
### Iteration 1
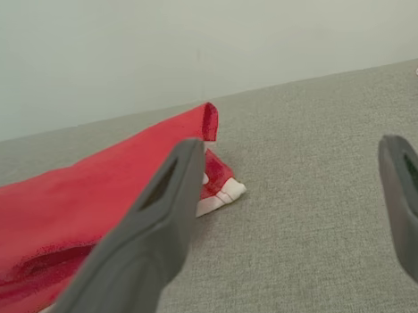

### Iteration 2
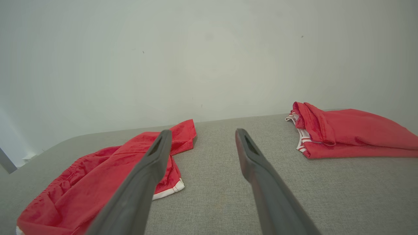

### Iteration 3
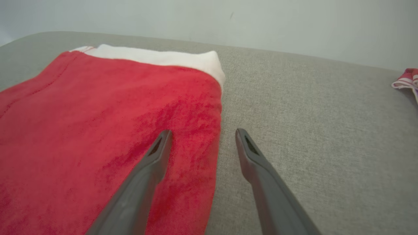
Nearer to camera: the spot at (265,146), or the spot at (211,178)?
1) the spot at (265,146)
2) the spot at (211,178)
2

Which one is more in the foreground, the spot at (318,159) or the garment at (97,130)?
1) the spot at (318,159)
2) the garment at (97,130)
2

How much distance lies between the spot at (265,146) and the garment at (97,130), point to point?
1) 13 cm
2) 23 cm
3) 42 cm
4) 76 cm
1

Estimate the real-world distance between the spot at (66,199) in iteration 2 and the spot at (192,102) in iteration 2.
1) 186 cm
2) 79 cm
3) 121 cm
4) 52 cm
4

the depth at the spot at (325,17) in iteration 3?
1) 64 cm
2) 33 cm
2

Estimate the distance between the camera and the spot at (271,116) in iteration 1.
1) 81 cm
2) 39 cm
2

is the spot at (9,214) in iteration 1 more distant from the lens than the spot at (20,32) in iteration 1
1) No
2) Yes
1

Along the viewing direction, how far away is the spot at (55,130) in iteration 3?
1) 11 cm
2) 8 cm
1

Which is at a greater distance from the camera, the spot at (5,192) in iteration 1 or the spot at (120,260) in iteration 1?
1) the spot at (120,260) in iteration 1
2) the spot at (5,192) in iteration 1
2

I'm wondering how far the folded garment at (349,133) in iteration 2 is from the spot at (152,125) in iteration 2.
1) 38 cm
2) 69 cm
2

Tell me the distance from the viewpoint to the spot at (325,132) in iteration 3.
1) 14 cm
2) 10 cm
1

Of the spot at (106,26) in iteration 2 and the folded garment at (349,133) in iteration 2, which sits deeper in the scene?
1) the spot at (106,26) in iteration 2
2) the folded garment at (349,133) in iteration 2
1

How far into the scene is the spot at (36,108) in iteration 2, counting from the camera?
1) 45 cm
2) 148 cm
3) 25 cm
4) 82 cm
4

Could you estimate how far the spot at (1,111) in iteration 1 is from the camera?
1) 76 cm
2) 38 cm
1

